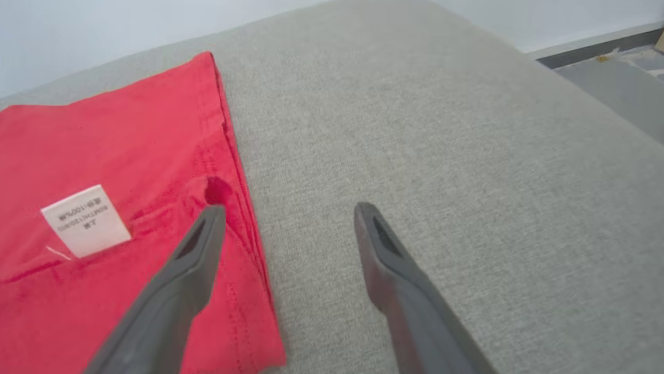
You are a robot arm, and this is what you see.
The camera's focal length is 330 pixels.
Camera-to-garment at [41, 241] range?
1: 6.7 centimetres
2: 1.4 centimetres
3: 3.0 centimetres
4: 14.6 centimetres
4
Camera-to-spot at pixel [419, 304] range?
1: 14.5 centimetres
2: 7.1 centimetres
2
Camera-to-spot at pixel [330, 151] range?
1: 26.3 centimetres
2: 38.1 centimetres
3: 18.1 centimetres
3
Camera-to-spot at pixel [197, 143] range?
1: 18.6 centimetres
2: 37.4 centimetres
1
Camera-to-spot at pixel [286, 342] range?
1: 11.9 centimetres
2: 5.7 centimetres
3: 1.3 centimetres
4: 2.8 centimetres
1
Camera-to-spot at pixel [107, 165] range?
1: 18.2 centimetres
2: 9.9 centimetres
1
